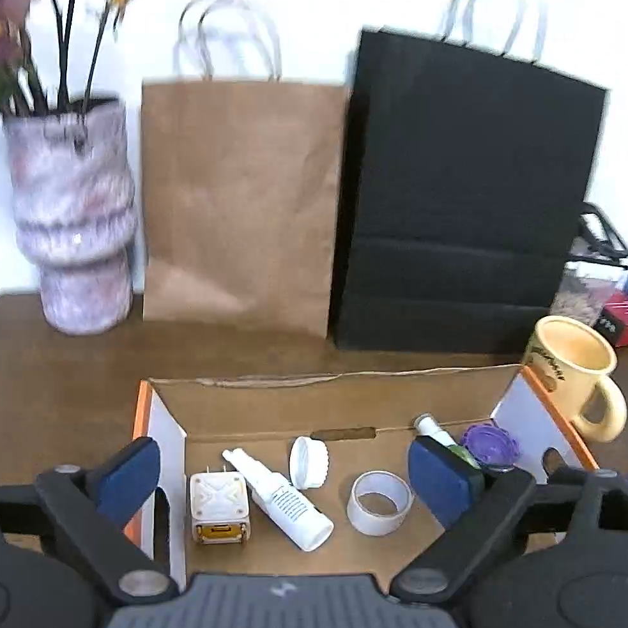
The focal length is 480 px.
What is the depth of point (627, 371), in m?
0.512
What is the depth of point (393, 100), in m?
0.375
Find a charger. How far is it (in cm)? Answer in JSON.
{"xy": [220, 506], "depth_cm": 30.1}
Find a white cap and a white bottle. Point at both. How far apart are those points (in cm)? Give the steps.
White cap: pixel (309, 463), depth ≈ 33.3 cm
White bottle: pixel (282, 498), depth ≈ 31.7 cm
Offset in the image plane ≈ 2.9 cm
Depth offset = 33.3 - 31.7 = 1.6 cm
Straight-line distance = √(offset in the image plane² + depth offset²) = √(2.9² + 1.6²) = 3.3 cm
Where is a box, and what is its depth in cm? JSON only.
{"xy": [531, 405], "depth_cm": 37.6}
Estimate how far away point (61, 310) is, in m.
0.475
